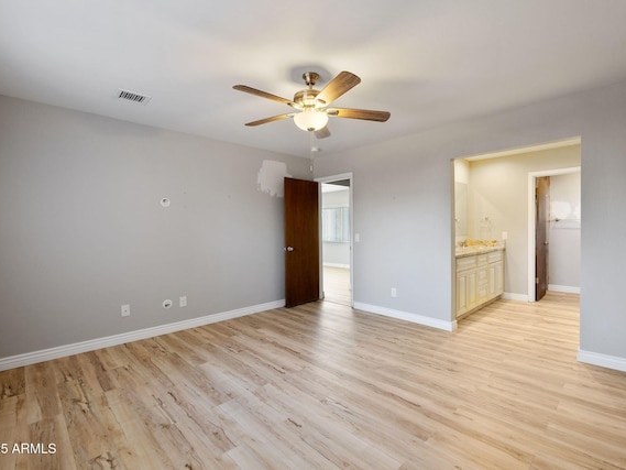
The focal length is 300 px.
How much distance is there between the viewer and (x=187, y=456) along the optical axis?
172 centimetres

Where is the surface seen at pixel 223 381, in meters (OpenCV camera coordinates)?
(-0.73, 1.21, 2.53)

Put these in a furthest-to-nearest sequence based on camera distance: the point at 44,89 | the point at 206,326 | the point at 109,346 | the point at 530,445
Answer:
the point at 206,326
the point at 109,346
the point at 44,89
the point at 530,445

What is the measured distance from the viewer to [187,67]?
90.8 inches

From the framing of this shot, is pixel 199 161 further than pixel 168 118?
Yes

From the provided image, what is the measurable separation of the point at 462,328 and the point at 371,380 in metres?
1.78

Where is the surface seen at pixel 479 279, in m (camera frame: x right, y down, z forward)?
(2.43, 0.64, 4.23)

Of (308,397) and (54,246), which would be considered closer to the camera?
(308,397)

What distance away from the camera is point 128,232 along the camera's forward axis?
3508 mm

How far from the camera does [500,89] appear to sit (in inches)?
99.0

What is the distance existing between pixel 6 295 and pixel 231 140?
9.25ft

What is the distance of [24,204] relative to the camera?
9.74ft

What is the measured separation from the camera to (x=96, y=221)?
10.9 feet

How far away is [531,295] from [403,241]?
259 centimetres

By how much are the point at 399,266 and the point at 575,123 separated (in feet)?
7.80

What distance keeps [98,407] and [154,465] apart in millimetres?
882

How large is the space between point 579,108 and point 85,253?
500cm

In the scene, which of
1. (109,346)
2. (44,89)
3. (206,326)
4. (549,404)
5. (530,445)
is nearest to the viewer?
(530,445)

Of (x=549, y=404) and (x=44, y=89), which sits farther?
(x=44, y=89)

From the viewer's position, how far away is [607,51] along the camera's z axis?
6.38 ft

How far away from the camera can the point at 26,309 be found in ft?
9.75

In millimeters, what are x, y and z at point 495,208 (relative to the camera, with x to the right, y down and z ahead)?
(3245, -468, 5121)

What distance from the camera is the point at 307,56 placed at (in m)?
2.11
